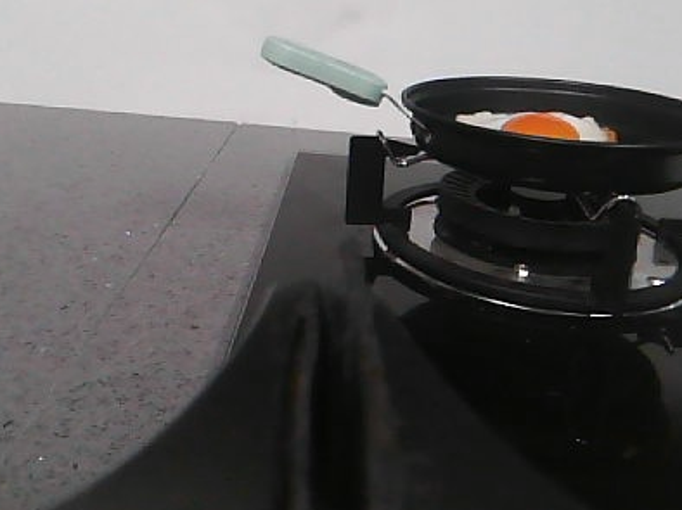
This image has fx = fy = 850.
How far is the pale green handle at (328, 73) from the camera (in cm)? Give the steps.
Physical size ≈ 6.5 cm
Endpoints: (262, 46), (385, 96)
Size in pixels = √((385 − 262)² + (96 − 46)²) = 133 px
Depth = focal length × physical size ÷ size in pixels = 850 × 6.5 ÷ 133 = 41.5 cm
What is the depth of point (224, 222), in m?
0.502
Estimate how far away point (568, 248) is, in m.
0.418
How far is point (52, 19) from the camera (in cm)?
73.1
